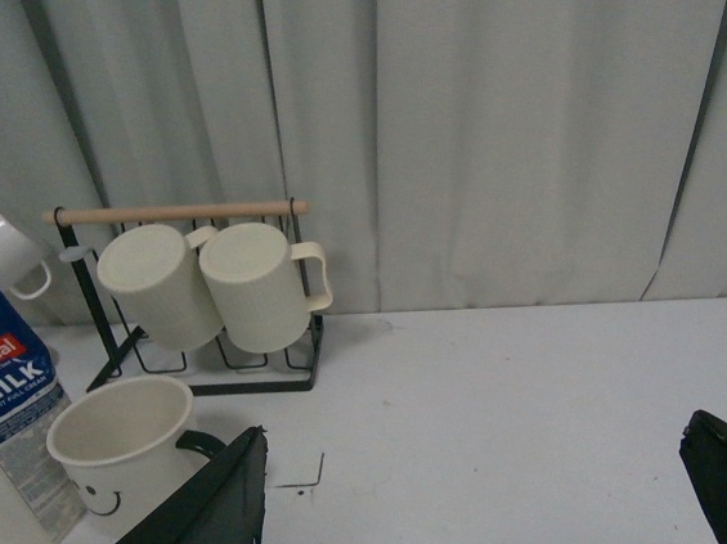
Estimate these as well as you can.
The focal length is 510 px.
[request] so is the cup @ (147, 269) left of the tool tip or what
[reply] yep
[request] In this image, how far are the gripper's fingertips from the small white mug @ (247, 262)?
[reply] Estimated at 36.0 cm.
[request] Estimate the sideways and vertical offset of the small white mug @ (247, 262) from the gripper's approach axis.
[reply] The gripper should go 14.5 cm left and 10.5 cm down.
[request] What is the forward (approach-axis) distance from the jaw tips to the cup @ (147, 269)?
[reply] Around 30.5 cm to go.
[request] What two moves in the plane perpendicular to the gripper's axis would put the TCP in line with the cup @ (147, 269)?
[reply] The in-plane displacement from the gripper axis to the cup @ (147, 269) amounts to 22.7 cm left and 10.8 cm down.
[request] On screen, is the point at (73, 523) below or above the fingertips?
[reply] In the image, the point at (73, 523) is below the fingertips.
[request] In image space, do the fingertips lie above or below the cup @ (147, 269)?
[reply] In the photo, the fingertips are below the cup @ (147, 269).
